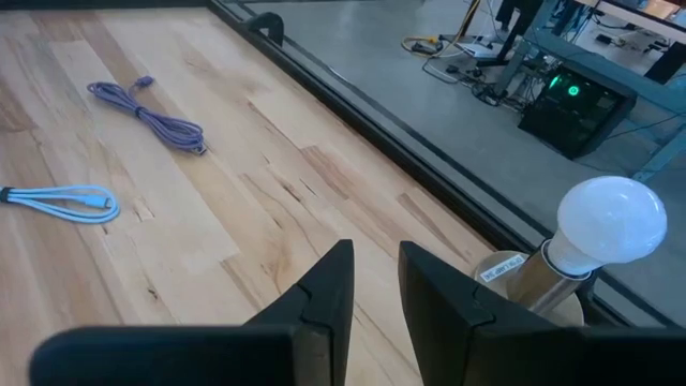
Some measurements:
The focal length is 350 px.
Which is the closer of the two, the point at (x=622, y=128) or the point at (x=163, y=151)? Tell me briefly.
The point at (x=163, y=151) is closer.

Who is nearer to the camera, the point at (x=466, y=28) or the point at (x=89, y=297)? Tell me briefly.
The point at (x=89, y=297).

Give an estimate of the distance between the point at (x=163, y=151) and the point at (x=258, y=278). Report lengths in centimetres. Tell me briefly.
Estimated: 18.2 centimetres.

